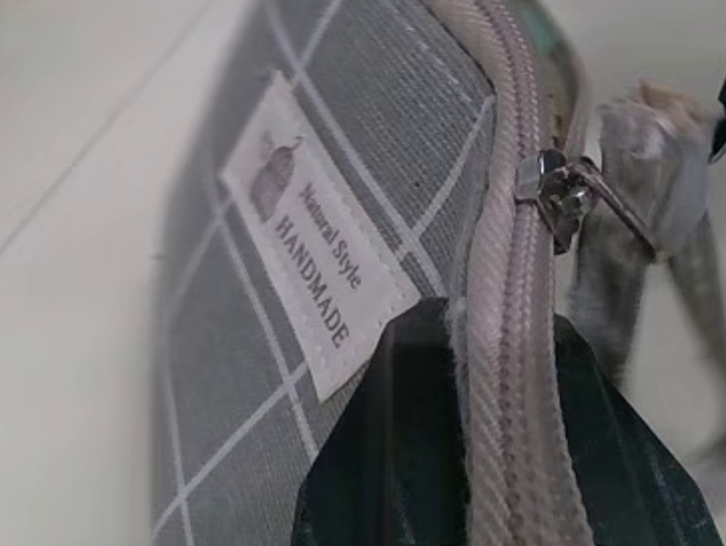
**Question:** camera-to-pixel (x=446, y=173) minus camera-to-pixel (x=514, y=324)?
a: 3.2 centimeters
b: 6.9 centimeters
**Answer:** a: 3.2 centimeters

**Question:** Now determine: pixel (x=546, y=183) or pixel (x=285, y=448), which is farther from the camera?
a: pixel (x=546, y=183)
b: pixel (x=285, y=448)
**Answer:** b: pixel (x=285, y=448)

**Question:** Report the depth value at pixel (x=15, y=265).
a: 29.2 centimeters
b: 52.7 centimeters
**Answer:** a: 29.2 centimeters

**Question:** In this picture, how far from the camera is pixel (x=470, y=356)?
a: 3.5 centimeters
b: 1.6 centimeters
c: 7.4 centimeters
**Answer:** c: 7.4 centimeters

**Question:** Along the viewing direction, how far away is pixel (x=570, y=504)?
a: 1.3 centimeters
b: 2.1 centimeters
c: 3.6 centimeters
d: 6.1 centimeters
**Answer:** d: 6.1 centimeters

**Question:** Find the distance between pixel (x=446, y=173) and pixel (x=15, y=265).
a: 23.2 centimeters
b: 49.1 centimeters
**Answer:** a: 23.2 centimeters

**Question:** Estimate, in the real 3D scene, the distance from pixel (x=570, y=504) to pixel (x=514, y=324).
a: 3.8 centimeters
b: 16.5 centimeters
c: 7.9 centimeters
d: 1.8 centimeters
**Answer:** d: 1.8 centimeters

